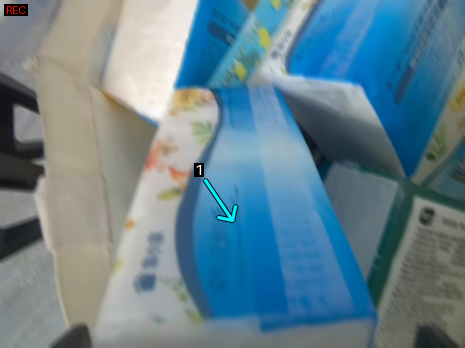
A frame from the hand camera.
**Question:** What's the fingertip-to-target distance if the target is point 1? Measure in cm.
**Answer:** 3 cm

